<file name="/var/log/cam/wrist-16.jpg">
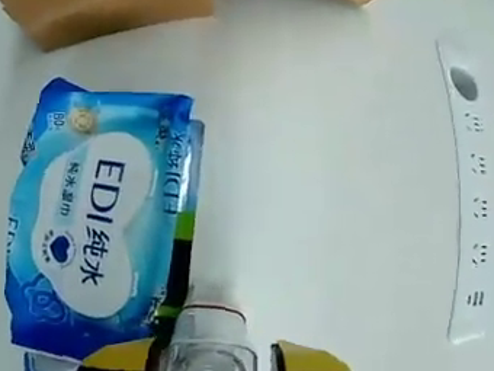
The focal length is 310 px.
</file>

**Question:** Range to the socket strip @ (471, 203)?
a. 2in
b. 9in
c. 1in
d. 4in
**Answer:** b.

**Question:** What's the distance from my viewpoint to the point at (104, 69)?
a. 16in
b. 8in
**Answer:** b.

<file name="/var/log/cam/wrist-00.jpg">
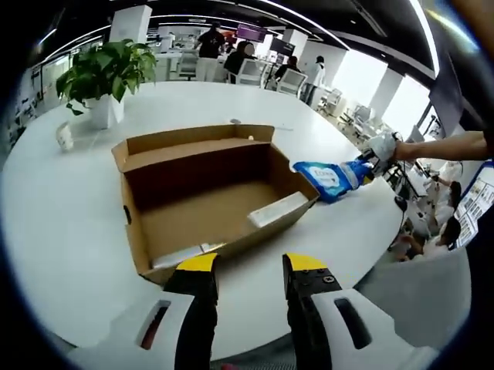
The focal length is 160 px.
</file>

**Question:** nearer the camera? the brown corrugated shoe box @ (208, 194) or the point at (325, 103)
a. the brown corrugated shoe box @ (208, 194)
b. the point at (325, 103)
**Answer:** a.

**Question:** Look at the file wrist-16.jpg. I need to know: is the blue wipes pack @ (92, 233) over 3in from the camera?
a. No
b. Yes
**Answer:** b.

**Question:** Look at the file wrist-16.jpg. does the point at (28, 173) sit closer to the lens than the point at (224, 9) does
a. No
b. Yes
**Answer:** b.

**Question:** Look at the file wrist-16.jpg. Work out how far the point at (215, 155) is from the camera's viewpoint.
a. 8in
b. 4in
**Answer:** a.

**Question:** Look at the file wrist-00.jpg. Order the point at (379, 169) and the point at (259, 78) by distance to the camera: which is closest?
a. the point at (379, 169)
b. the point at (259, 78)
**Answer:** a.

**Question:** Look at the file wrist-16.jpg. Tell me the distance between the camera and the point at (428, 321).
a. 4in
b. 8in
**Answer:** b.

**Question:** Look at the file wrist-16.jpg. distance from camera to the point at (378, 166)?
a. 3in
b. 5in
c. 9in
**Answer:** c.

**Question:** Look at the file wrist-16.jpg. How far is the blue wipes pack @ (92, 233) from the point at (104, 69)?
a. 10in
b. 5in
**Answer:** b.

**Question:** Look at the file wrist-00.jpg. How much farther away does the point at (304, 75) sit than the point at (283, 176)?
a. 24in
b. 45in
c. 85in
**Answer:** c.

